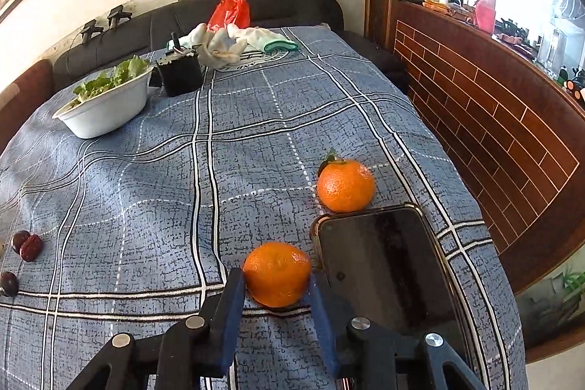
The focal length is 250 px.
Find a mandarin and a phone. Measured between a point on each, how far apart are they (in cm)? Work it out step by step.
Mandarin: at (277, 273), depth ≈ 11.2 cm
Phone: at (383, 268), depth ≈ 12.7 cm
Difference across the image ≈ 6.0 cm
Depth difference = 12.7 - 11.2 = 1.5 cm
Total distance = sqrt(difference across the image^2 + depth difference^2) = sqrt(6.0^2 + 1.5^2) = 6.2 cm
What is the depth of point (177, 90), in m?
0.294
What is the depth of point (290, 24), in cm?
105.3
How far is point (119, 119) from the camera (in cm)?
23.9
